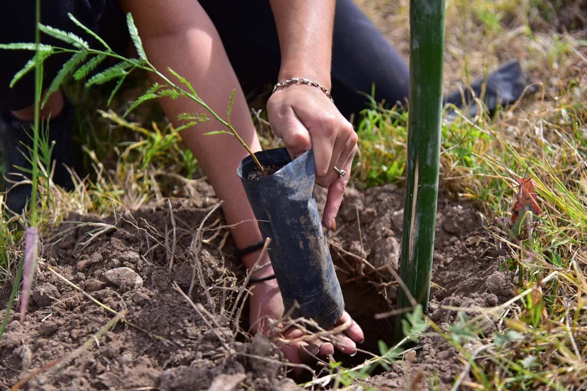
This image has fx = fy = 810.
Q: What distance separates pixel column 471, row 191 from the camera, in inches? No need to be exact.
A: Estimated at 40 inches.
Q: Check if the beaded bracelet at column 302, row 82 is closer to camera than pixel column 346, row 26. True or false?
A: True
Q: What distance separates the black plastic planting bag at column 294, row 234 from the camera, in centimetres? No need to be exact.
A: I'd estimate 82 centimetres.
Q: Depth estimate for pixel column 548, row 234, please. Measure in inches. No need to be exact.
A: Close to 35 inches.
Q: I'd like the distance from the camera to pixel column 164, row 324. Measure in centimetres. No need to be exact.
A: Depth: 84 centimetres.
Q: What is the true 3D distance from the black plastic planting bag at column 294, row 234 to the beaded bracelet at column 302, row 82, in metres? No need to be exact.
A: Approximately 0.18 metres.
